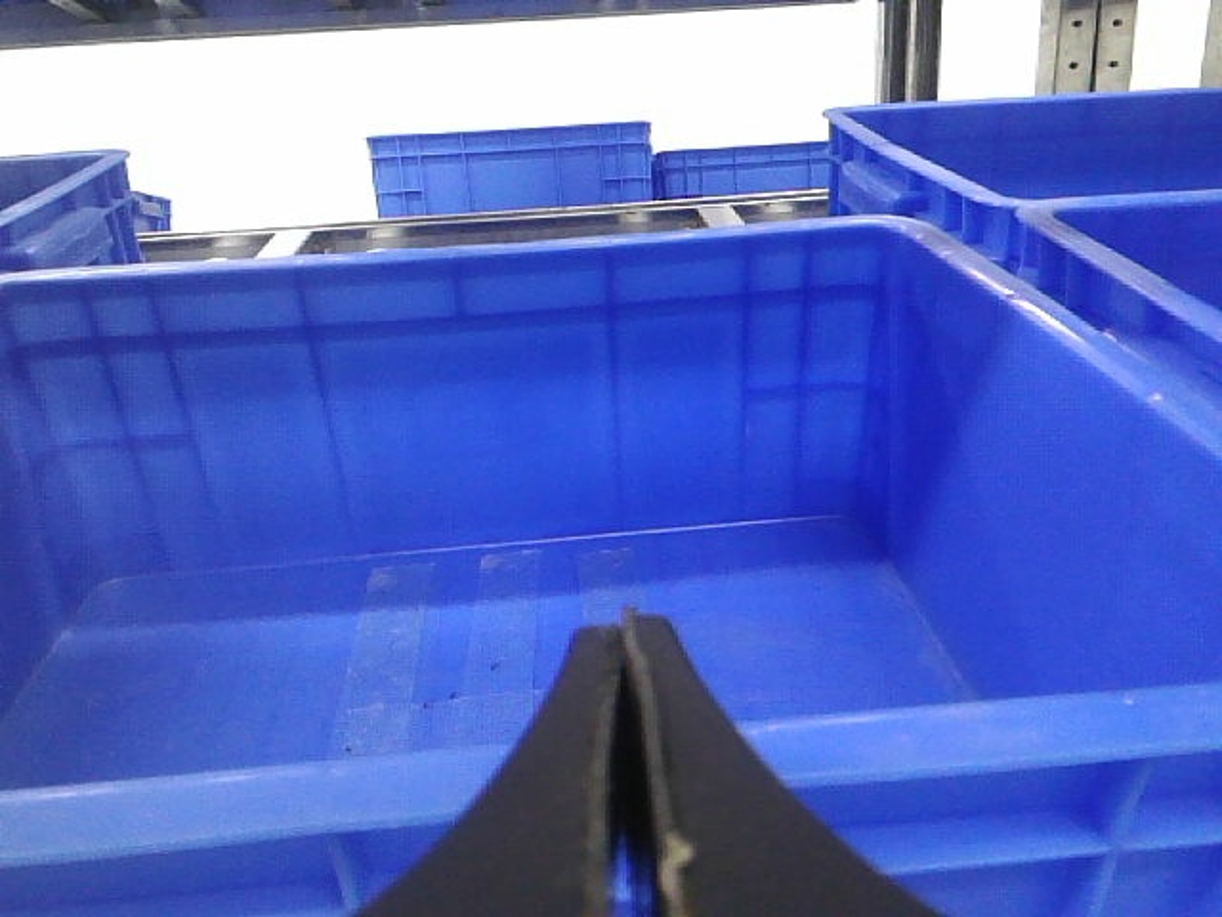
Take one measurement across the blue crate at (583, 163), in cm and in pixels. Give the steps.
Physical size ≈ 36.7 cm
Opposite edges: (374, 177), (649, 162)
Apparent size = √((649 − 374)² + (177 − 162)²) = 275 px
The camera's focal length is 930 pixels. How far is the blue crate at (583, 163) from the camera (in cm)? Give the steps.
Distance from the camera = focal length × physical size / apparent size = 930 × 36.7 / 275 = 124.1 cm
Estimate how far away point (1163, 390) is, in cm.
26.1
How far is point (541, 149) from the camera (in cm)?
125.6
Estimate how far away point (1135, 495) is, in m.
0.265
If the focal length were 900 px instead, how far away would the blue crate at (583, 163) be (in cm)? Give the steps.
Distance from the camera = focal length × physical size / apparent size = 900 × 36.7 / 275 = 120.1 cm
